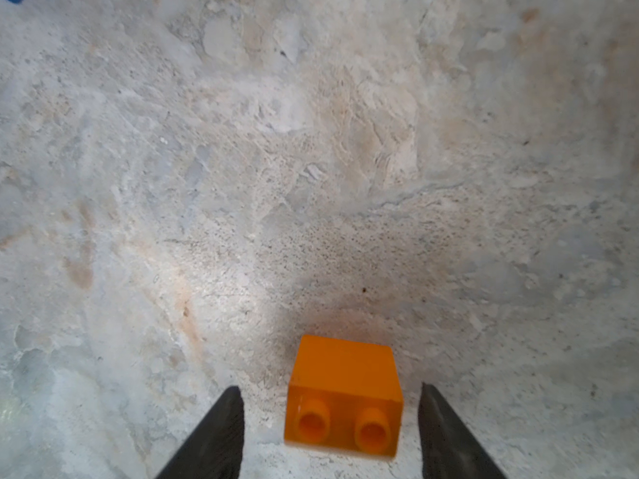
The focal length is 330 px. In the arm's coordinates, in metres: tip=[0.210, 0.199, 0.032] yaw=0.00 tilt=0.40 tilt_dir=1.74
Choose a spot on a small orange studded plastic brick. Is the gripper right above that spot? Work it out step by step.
Small orange studded plastic brick: at (345, 391)
Where the gripper would land: (328, 401)
Error right in the image ≈ 0.005 m
Error up in the image ≈ 0.006 m
Image right, in the arm's axes = (cos(yaw), sin(yaw)) = (cos(0.00), sin(0.00)) = (1.000, 0.000)
Image up, in the arm's axes = (-sin(yaw), cos(yaw)) = (0.000, 1.000)
Move = error right · image right + error up · image up = 0.005 · (1.000, 0.000) + 0.006 · (0.000, 1.000) = (0.005, 0.006) m
Target = tip + move = (0.210, 0.199) + (0.005, 0.006) = (0.215, 0.205) m
Distance to move = √(0.005² + 0.006²) = 0.008 m
Lined up (within 0.02 m)? 0.008 < 0.02, so yes
